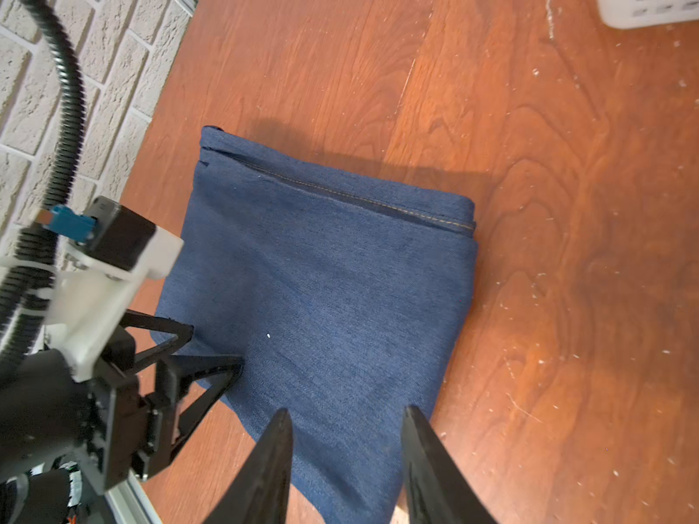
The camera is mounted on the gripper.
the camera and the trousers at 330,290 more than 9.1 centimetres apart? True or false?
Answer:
true
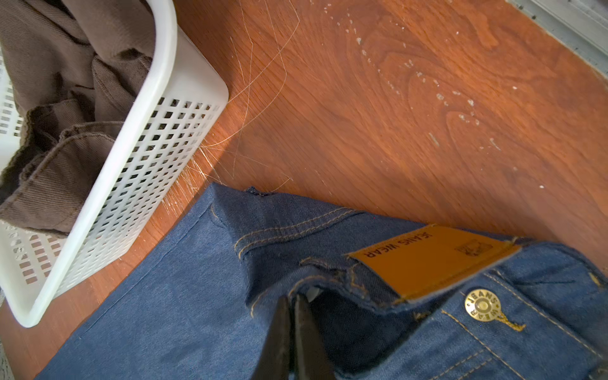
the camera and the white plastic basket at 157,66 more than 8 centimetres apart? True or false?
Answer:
true
